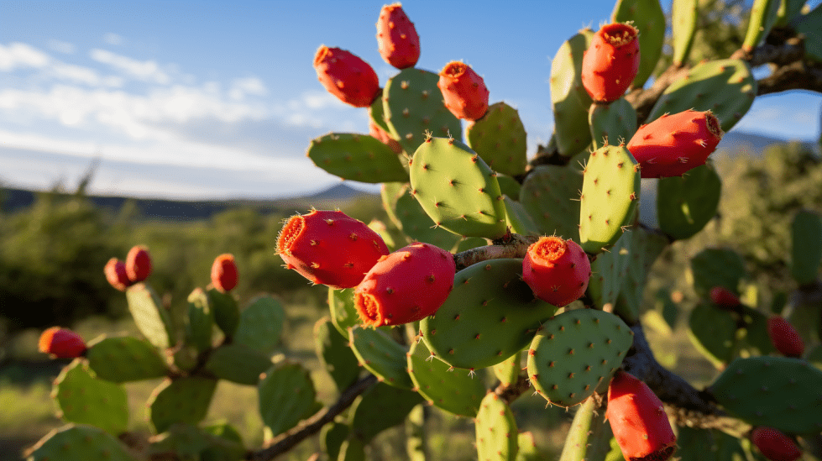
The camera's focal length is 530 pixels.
### Which one's nearer, the red prickly pear fruit @ column 330, row 248 or the green cactus pad @ column 485, row 316? Tell me briefly.
Closer: the red prickly pear fruit

### Depth reading at the spot at pixel column 551, row 269? Tell me briefly.
Depth: 34.3 cm.

### distance from the green cactus pad @ column 485, row 316 to the red prickly pear fruit @ column 330, row 248? Tell me briefly.
Approximately 14.2 cm.

### I'm trying to figure out if the spot at pixel column 351, row 66 or the spot at pixel column 683, row 140 is closer to the camera. Which? Tell me briefly.
The spot at pixel column 683, row 140 is closer to the camera.

### how far away is the spot at pixel column 520, row 333 from the camera in this shot
Tell me briefly.
41.3 cm or so.

